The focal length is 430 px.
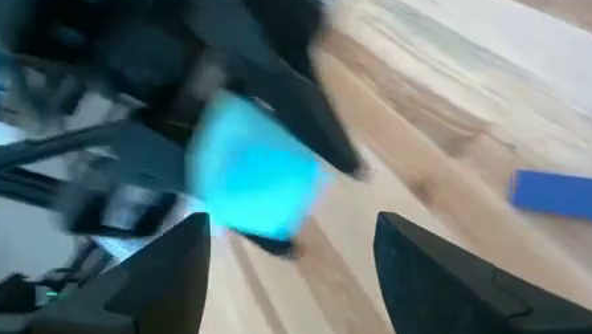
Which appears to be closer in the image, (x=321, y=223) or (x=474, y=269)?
(x=474, y=269)

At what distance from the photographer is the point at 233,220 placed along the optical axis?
148 millimetres

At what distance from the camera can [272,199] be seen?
14.5 centimetres

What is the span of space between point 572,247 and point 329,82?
278mm

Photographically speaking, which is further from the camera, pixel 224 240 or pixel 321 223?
pixel 224 240

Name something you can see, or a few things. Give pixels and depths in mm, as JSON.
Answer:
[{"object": "cube", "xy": [254, 183], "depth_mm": 147}]

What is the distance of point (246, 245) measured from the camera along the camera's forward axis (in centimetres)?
48.8

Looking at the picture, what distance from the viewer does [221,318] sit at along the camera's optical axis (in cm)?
47.6

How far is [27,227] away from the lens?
273.2 centimetres

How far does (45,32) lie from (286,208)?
0.101 m

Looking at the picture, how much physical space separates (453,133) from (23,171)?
48.8 cm

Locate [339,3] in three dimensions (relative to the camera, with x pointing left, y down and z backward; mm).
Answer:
(-51, -195, -518)

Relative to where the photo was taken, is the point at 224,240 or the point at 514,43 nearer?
the point at 514,43

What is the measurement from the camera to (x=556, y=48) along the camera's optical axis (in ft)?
1.138

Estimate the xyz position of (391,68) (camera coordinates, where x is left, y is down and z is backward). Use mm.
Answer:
(-93, -98, -439)

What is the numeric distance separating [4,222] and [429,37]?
3.442 meters

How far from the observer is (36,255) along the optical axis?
256.2 centimetres

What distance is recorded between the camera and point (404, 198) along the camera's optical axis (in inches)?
15.23
